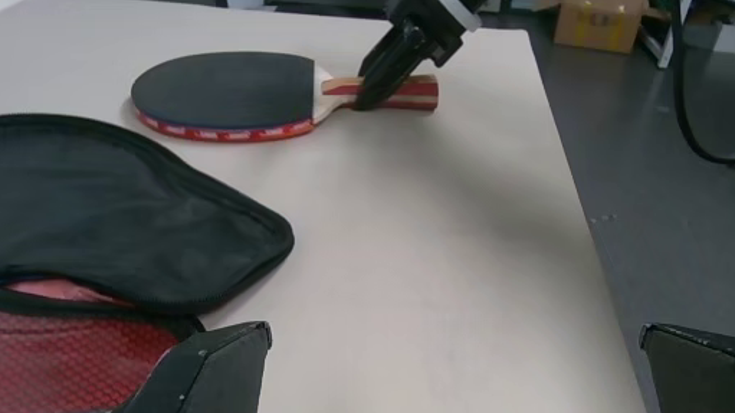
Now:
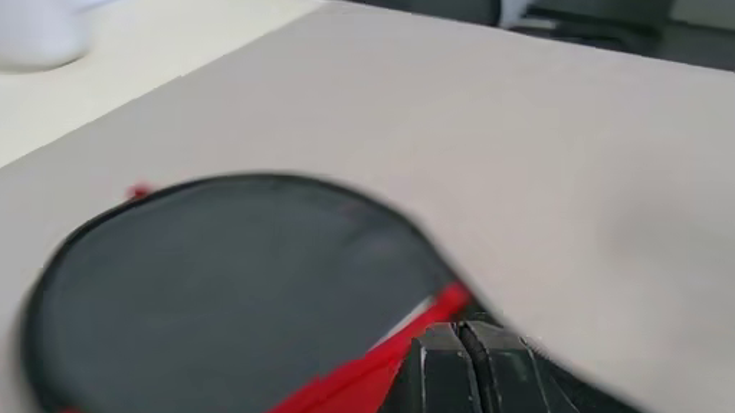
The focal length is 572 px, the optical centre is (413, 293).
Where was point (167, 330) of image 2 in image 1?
out of view
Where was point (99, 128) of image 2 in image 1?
out of view
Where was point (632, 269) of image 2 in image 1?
[300, 144]
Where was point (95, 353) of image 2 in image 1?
out of view
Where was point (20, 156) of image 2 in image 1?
out of view
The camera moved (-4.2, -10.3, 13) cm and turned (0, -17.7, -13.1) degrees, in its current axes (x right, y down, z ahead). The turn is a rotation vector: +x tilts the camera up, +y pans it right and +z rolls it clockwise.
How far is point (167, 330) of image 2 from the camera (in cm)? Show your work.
Match in image 1: out of view, so can't triangulate
Estimated depth ≈ 23.5 cm
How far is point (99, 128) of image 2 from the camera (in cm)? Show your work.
Match in image 1: out of view, so can't triangulate
Estimated depth ≈ 43.9 cm
